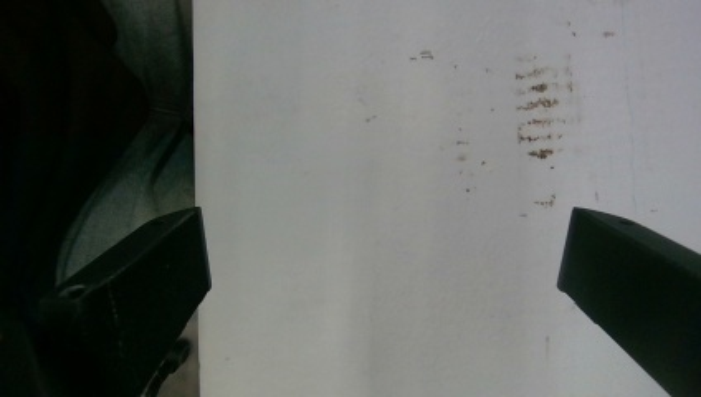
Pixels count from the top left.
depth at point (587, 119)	243 millimetres
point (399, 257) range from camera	242 millimetres
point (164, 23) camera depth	362 millimetres
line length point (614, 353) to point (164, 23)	476 millimetres
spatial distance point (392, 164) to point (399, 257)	63 millimetres
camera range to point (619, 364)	237 millimetres
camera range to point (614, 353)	237 millimetres
